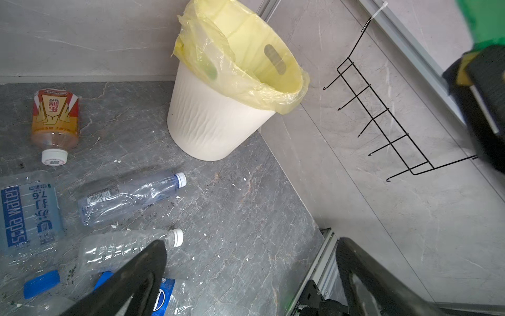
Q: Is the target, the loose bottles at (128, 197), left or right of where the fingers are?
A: left
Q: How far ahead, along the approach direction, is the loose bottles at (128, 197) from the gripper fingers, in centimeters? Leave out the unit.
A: 19.6
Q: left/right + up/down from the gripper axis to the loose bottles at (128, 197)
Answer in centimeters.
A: left 22.7, then down 13.2
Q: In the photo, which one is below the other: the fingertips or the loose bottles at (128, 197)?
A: the fingertips
